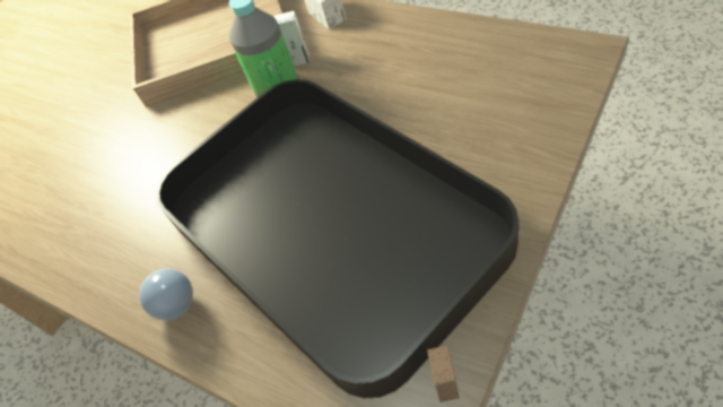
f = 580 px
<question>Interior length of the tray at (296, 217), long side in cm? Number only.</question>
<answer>38.8</answer>
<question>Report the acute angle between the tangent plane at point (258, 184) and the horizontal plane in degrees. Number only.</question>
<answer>0</answer>
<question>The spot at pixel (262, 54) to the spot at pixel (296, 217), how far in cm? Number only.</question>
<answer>22.9</answer>
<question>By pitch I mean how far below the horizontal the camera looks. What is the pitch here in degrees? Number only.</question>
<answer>52</answer>
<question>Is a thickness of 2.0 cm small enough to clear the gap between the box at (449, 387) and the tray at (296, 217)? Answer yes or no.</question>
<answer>No.</answer>
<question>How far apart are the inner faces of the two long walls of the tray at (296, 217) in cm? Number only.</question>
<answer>24.9</answer>
